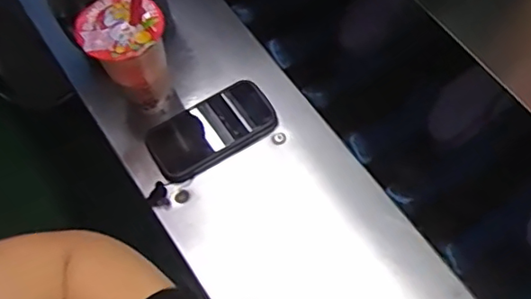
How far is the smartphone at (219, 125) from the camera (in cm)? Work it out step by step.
Edge pixels: (155, 163), (267, 98)
Physical span parallel to the image plane ≈ 16.3 cm
Span in pixels = sqrt((267 - 155)^2 + (163 - 98)^2) = 129 px
Focal length ≈ 560 px
Depth = focal length * physical span / span in pixels = 560 * 16.3 / 129 = 70.8 cm
